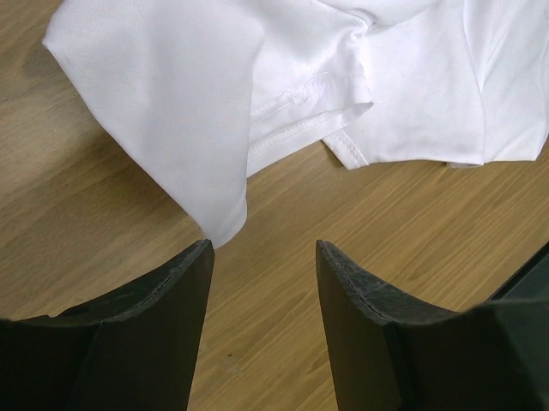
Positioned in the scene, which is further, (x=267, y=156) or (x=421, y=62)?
(x=421, y=62)

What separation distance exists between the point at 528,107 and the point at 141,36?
335 mm

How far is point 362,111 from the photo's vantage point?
0.213 metres

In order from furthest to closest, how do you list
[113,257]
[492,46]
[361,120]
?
[492,46] → [361,120] → [113,257]

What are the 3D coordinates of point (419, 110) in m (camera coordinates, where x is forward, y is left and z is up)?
(0.237, -0.102, 0.071)

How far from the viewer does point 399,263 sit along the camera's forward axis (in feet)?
0.967

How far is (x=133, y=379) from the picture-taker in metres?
0.070

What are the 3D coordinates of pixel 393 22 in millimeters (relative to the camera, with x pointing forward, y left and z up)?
(213, -75, 121)

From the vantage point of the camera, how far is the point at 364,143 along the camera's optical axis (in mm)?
228

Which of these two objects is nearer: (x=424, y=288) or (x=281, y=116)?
(x=281, y=116)

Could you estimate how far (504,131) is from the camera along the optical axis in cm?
29.9

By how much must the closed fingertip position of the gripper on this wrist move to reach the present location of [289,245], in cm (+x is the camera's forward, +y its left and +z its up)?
(9.2, -1.5, -0.9)

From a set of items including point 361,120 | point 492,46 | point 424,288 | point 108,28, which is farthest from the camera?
point 424,288

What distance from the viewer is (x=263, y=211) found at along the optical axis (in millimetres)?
225

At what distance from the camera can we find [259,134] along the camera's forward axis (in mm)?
206

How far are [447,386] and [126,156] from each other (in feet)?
0.590

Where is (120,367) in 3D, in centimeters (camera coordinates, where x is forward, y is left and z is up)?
(6.4, 3.0, -3.0)

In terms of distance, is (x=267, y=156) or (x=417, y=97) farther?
(x=417, y=97)

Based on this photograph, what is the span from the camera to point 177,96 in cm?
15.4

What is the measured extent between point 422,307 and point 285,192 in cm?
16.0

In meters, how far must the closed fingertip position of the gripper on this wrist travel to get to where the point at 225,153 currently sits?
0.057

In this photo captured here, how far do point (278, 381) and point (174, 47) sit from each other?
9.99 inches

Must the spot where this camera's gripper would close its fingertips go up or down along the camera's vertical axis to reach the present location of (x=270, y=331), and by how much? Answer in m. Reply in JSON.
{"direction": "down", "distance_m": 0.077}

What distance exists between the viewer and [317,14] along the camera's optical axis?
0.186 metres

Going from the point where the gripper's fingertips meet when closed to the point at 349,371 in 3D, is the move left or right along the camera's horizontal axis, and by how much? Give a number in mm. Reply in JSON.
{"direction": "right", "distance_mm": 25}

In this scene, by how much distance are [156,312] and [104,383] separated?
22 millimetres

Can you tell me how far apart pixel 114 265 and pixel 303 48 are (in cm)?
16.9
